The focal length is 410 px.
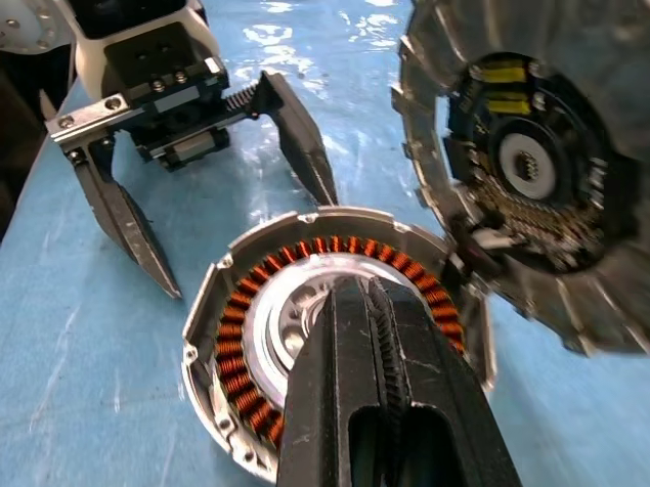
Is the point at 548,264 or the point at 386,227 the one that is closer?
the point at 548,264

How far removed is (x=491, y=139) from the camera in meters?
0.10

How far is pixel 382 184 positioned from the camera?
214mm

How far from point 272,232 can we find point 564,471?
0.400 ft

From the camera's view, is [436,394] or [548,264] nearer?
[436,394]

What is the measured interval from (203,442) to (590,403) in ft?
0.44

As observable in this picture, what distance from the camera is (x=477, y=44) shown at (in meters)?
0.09

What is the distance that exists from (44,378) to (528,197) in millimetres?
176

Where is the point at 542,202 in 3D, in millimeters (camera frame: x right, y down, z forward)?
(51, -10, 96)

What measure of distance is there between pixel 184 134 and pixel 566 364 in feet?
0.64

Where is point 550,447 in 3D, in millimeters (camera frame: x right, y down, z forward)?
(73, 67, 130)

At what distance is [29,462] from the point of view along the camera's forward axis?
130 mm

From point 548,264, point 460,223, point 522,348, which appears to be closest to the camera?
point 548,264

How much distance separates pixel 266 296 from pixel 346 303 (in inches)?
2.31

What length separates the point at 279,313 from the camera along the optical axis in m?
0.13

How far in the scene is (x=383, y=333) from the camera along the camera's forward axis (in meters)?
0.07

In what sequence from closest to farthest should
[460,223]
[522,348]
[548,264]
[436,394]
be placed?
1. [436,394]
2. [548,264]
3. [460,223]
4. [522,348]

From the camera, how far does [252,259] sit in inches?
5.67

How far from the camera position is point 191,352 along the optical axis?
11.8 cm

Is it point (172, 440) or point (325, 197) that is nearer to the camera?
point (172, 440)

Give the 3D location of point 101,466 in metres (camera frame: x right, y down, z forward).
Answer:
(-0.073, 0.073, 0.129)

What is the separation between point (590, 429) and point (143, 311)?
0.17 metres

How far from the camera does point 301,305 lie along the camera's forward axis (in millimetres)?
133
